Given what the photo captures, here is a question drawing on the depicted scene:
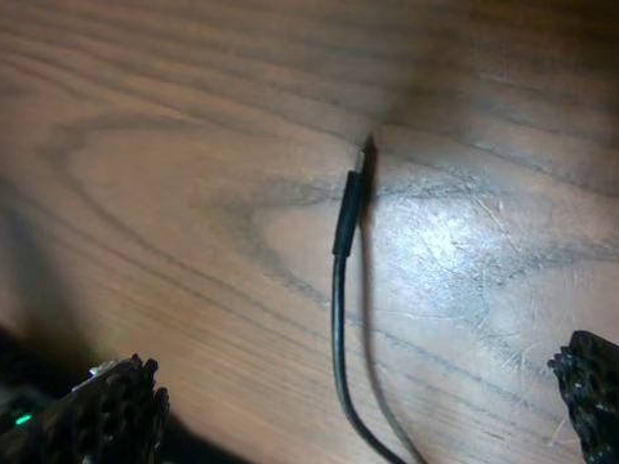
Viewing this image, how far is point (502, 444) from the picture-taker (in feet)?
0.52

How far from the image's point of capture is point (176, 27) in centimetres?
15.6

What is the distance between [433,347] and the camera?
157 mm

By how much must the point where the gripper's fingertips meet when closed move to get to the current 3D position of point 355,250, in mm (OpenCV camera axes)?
(10, -27, 62)

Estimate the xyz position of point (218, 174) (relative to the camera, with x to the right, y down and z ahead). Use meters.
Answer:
(-0.037, -0.023, 0.174)

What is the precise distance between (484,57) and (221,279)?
0.14m

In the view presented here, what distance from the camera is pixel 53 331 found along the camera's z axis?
11.79 inches

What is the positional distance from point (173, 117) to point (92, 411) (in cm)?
12.3

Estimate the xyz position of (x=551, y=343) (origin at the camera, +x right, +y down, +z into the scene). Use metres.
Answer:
(0.081, 0.038, 0.134)

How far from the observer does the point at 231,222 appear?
0.18m

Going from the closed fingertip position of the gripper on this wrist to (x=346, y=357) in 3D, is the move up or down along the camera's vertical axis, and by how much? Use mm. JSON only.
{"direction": "down", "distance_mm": 20}

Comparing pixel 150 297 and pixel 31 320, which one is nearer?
pixel 150 297

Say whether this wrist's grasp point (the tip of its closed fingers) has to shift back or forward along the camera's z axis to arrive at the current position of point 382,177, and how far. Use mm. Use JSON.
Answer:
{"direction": "forward", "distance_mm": 45}

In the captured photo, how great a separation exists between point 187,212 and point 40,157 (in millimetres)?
97

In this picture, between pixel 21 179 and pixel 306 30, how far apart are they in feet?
0.65

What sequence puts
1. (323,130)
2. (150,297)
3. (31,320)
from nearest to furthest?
(323,130) < (150,297) < (31,320)

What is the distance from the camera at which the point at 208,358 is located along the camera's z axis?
0.23m

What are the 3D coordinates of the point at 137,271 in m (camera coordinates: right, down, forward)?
(-0.089, 0.021, 0.226)

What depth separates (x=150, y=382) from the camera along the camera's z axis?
0.338 ft

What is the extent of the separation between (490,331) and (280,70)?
0.382 feet

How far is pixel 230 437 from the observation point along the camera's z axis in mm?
249

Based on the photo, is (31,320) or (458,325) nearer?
(458,325)

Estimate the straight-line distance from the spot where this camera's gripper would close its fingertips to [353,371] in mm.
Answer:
91

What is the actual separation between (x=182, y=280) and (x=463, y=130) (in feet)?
0.49

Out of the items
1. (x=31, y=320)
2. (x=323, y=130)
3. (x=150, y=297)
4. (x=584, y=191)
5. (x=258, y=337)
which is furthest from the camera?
(x=31, y=320)

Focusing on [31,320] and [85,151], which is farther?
[31,320]

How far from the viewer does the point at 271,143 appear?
6.13 inches
